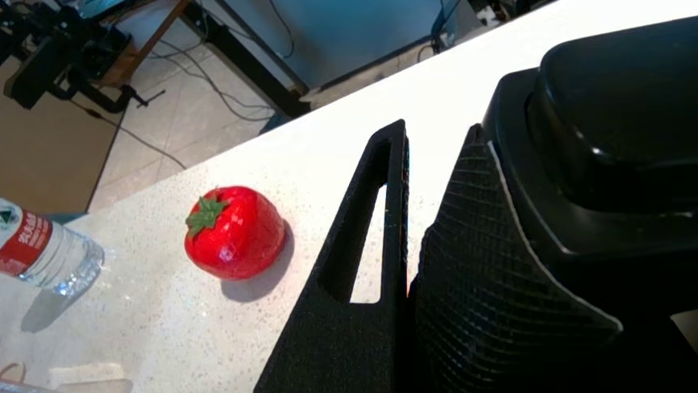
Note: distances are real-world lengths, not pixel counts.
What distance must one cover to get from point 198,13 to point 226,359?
1.14 m

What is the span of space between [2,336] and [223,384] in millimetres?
368

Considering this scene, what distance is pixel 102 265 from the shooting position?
604 mm

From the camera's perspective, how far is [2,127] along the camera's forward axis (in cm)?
231.4

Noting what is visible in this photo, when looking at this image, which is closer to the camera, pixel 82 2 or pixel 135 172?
pixel 82 2

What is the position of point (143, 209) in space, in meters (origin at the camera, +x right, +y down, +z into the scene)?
(-0.226, 0.013, 0.616)

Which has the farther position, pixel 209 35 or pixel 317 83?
pixel 317 83

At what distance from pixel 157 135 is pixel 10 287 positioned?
1852mm

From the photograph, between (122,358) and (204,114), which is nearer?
(122,358)

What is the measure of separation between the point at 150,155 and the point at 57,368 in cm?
201.2

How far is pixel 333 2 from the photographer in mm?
1716

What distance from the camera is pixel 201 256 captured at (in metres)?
0.43

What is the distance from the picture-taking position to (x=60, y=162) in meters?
2.49

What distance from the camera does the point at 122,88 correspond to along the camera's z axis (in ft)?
3.85

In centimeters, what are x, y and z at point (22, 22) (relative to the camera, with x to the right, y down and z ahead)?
(-74.8, -40.4, 127.7)

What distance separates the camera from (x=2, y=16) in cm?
125.2

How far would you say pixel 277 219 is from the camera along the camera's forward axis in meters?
0.44

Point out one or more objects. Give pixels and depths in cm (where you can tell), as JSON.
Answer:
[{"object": "textured handle", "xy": [487, 291]}, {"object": "toy strawberry", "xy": [234, 232], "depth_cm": 41.6}]
